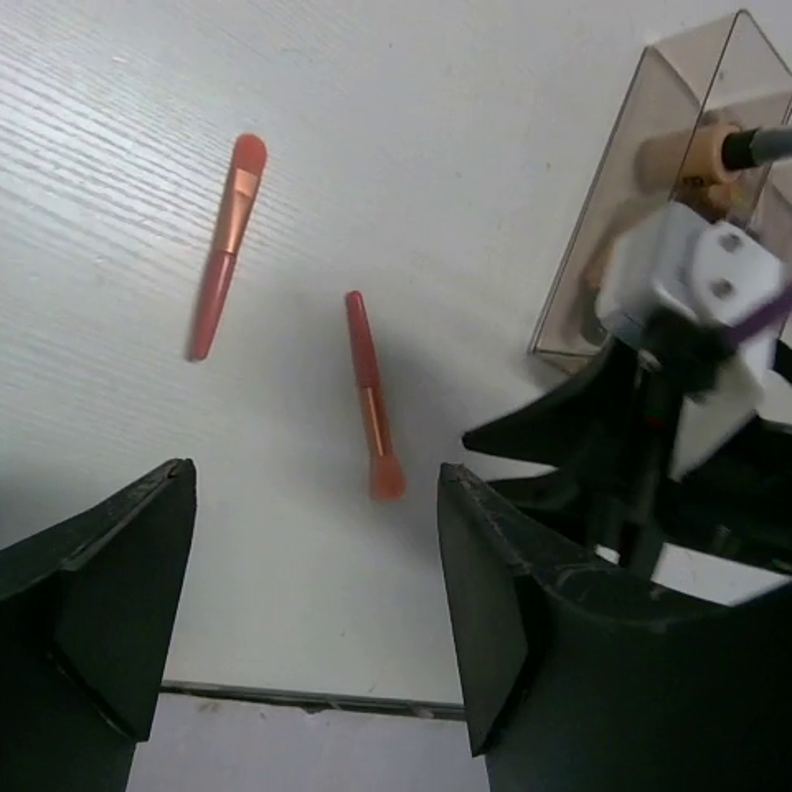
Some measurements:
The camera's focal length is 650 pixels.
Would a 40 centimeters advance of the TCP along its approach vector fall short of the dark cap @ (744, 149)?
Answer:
no
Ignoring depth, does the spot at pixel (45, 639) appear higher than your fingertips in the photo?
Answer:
no
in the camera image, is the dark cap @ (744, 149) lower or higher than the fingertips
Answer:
higher
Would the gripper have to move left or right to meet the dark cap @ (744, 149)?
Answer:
right
